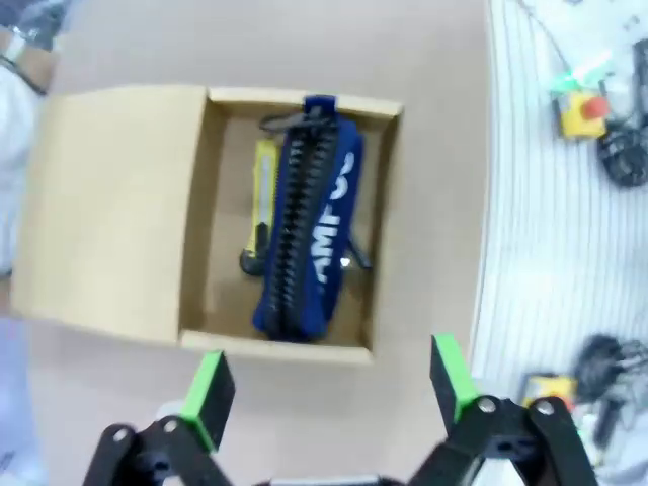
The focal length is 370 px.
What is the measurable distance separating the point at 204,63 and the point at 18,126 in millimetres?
293

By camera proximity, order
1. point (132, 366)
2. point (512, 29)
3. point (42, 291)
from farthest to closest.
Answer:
point (512, 29) → point (132, 366) → point (42, 291)

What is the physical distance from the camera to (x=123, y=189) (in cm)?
30.7

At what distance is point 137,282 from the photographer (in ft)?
1.005

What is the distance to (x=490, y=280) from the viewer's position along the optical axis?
55.5 centimetres

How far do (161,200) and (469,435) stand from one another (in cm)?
30.7

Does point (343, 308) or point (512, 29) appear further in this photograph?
point (512, 29)

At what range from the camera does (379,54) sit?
404mm

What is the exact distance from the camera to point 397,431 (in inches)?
16.15

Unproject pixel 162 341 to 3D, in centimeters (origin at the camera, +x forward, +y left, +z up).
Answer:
(30.8, 14.9, -8.6)

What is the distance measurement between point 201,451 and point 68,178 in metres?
0.339

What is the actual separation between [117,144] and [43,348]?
1.014ft

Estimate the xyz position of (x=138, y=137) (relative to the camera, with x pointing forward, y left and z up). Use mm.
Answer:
(307, 177, 106)

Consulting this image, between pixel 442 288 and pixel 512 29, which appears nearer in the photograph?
pixel 442 288

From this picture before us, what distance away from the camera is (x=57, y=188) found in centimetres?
30.3

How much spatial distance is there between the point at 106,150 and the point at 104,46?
21.6 cm

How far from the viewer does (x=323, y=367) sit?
15.95 inches

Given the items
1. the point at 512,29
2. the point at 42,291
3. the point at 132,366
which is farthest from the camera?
the point at 512,29

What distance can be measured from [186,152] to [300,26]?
0.228 meters

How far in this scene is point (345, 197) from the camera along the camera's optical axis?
1.031ft

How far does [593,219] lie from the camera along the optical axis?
56.7cm

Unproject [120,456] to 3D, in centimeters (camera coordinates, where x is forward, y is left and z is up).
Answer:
(7.8, 5.6, -5.7)

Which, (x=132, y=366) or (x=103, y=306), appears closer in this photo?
(x=103, y=306)
